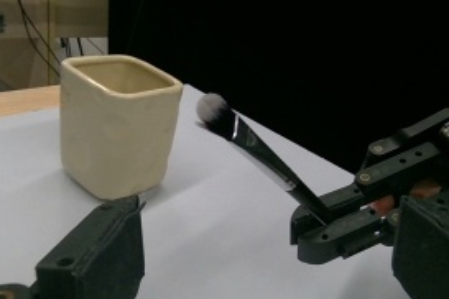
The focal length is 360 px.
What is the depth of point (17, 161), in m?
0.34
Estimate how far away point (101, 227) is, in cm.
8.0
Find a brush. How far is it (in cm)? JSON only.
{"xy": [255, 148], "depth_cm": 11.8}
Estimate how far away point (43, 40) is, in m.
1.45
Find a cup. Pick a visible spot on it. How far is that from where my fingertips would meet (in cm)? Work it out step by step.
Where the fingertips would meet: pixel (260, 220), depth ≈ 11.4 cm
Cup: pixel (117, 124), depth ≈ 27.6 cm
Forward = object depth − fingertip depth = 27.6 − 11.4 = 16.2 cm
Right of the fingertips ≈ -9.7 cm
Down from the fingertips ≈ -6.4 cm
Straight-line distance = √(forward² + right² + down²) = √(16.2² + (-9.7)² + (-6.4)²) = 19.9 cm
